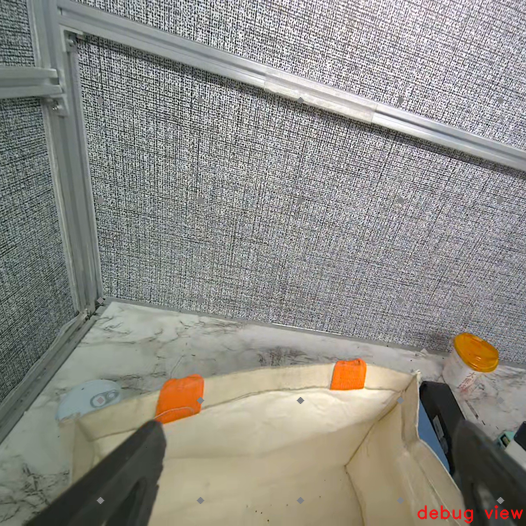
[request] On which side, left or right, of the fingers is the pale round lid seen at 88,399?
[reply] left
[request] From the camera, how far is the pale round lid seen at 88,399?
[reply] 15.8 in
